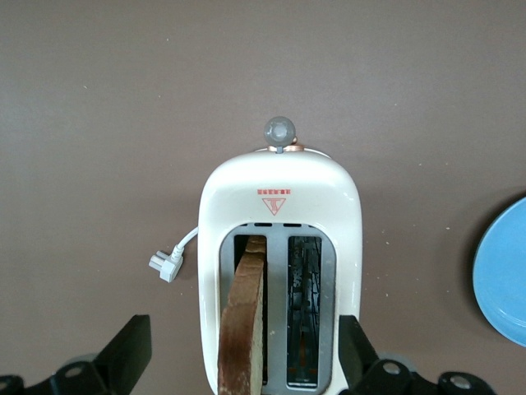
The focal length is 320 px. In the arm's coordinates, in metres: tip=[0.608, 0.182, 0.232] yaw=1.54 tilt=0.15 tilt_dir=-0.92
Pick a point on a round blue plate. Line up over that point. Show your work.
Round blue plate: at (499, 271)
Going straight down, the gripper lands at: (261, 272)
Offset right in the image ~ 0.259 m
Offset up in the image ~ -0.064 m
Image right, in the arm's axes = (cos(yaw), sin(yaw)) = (cos(1.54), sin(1.54)) = (0.031, 1.000)
Image up, in the arm's axes = (-sin(yaw), cos(yaw)) = (-1.000, 0.031)
Move = offset right * image right + offset up * image up = 0.259 * (0.031, 1.000) + (-0.064) * (-1.000, 0.031) = (0.072, 0.257) m
New position = tip + move = (0.608, 0.182) + (0.072, 0.257) = (0.680, 0.439) m
Distance to move = sqrt(0.072**2 + 0.257**2) = 0.267 m
Lined up already (within 0.02 m)? 0.267 >= 0.02, so no
